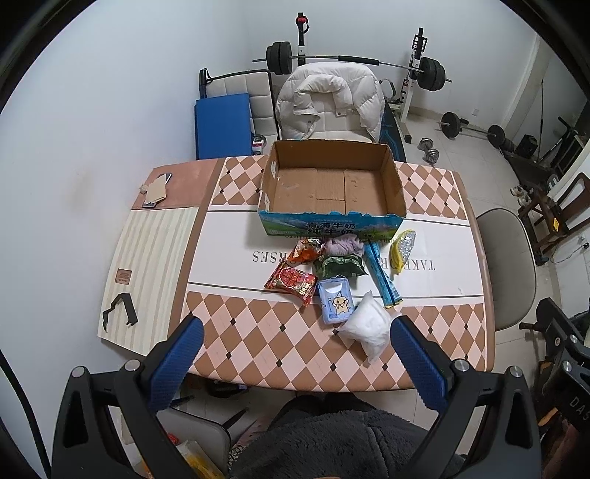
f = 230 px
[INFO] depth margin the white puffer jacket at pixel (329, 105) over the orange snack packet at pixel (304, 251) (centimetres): 49.8
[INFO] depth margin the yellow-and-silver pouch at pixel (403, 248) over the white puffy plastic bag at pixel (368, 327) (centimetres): 9.1
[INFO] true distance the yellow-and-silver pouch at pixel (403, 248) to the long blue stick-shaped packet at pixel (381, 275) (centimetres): 8.6
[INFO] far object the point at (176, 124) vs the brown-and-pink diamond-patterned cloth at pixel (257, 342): point at (176, 124)
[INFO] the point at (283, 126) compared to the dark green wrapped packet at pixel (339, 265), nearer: dark green wrapped packet at pixel (339, 265)
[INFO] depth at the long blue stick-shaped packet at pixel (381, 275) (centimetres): 47.6
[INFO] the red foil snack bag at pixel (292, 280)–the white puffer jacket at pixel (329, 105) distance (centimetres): 99.1
